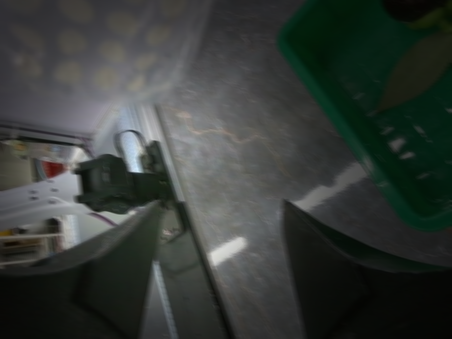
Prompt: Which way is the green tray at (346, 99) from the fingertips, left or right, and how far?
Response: 13.8 centimetres to the right

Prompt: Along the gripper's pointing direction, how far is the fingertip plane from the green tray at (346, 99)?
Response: about 17.5 centimetres

